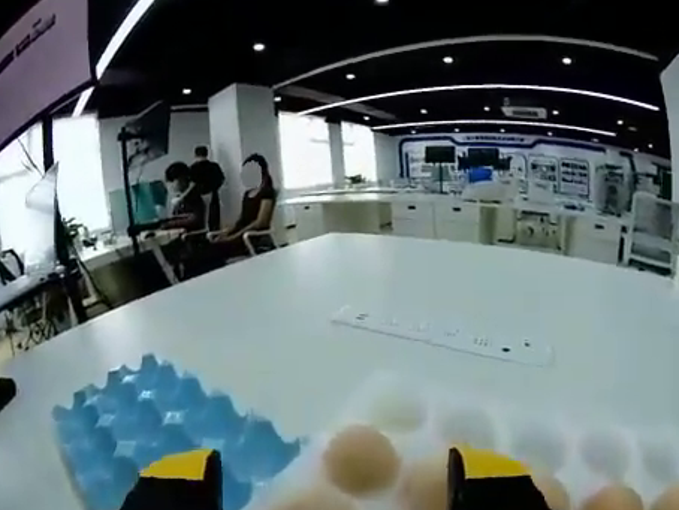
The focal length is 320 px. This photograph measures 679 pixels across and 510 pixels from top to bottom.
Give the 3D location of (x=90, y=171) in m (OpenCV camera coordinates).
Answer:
(-3.474, -1.366, 3.346)

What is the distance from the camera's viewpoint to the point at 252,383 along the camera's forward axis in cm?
30.0

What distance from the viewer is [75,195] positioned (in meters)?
3.178

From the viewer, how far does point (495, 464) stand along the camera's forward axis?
7.7 centimetres

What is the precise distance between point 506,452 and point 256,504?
0.514 ft

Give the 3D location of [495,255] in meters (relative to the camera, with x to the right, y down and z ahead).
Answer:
(0.421, -0.012, 0.781)

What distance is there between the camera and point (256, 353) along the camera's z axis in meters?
0.360

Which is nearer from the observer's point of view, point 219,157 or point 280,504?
point 280,504

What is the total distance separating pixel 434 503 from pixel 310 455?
3.32 inches

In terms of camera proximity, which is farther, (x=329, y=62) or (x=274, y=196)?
(x=329, y=62)

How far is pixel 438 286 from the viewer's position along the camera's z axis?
1.840 feet

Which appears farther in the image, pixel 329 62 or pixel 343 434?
pixel 329 62

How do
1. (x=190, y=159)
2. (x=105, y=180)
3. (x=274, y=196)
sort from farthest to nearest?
(x=190, y=159) → (x=105, y=180) → (x=274, y=196)

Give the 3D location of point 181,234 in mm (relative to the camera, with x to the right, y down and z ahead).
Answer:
(-1213, -197, 2232)

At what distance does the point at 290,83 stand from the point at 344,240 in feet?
15.000

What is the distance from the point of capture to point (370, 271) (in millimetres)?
683

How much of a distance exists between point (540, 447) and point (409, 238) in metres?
0.911

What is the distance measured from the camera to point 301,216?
11.494ft

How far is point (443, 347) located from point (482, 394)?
3.72 inches

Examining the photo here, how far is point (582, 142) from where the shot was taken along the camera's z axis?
515.7 cm

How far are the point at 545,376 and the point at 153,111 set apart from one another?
2.021 metres

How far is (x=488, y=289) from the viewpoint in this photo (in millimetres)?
535

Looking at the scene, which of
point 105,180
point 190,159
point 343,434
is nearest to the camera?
point 343,434
